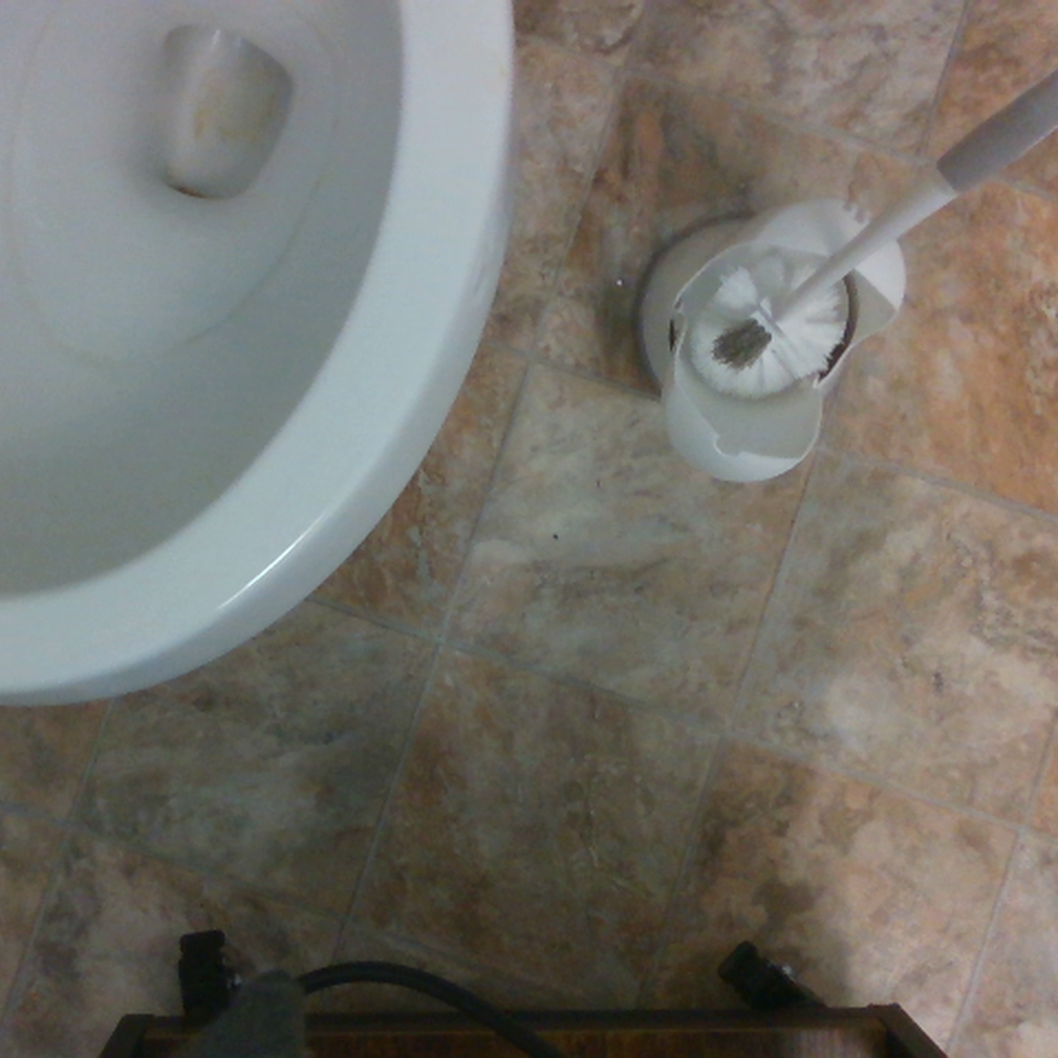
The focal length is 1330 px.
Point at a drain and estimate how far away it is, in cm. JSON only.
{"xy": [225, 100], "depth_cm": 78.8}
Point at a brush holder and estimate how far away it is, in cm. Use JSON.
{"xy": [750, 355], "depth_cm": 76.2}
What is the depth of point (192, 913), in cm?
87.7
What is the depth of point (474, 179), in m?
0.51
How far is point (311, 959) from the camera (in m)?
0.87
